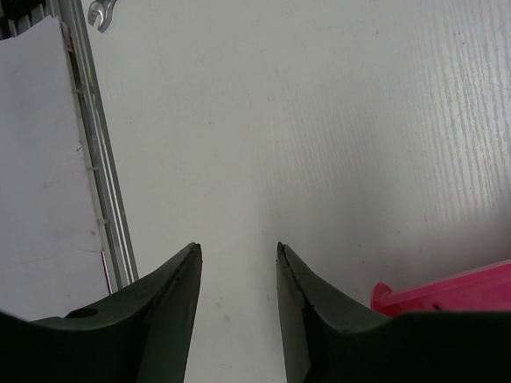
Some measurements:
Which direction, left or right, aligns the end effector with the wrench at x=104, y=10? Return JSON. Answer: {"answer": "left"}
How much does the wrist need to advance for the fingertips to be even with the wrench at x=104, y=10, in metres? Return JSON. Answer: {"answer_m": 0.322}
